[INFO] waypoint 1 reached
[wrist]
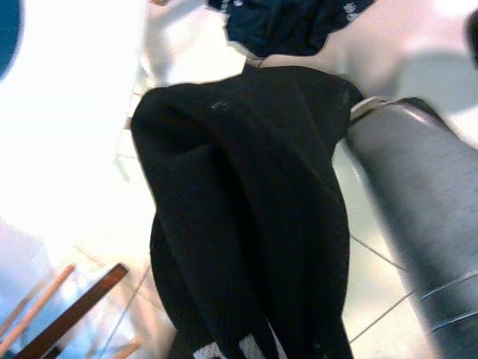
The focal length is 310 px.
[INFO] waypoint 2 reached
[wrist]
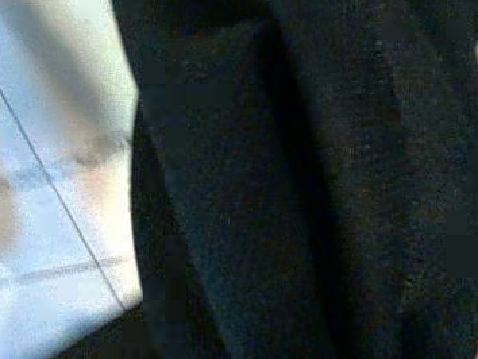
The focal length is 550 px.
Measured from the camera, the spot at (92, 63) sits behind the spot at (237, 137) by seventy-seven centimetres.
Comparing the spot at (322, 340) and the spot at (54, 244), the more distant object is the spot at (54, 244).
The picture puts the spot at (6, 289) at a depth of one hundred fifteen centimetres.
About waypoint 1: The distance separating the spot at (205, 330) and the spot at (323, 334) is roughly three centimetres.
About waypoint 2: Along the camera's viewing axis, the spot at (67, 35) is eighty-two centimetres out.
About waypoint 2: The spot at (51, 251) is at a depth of one hundred six centimetres.
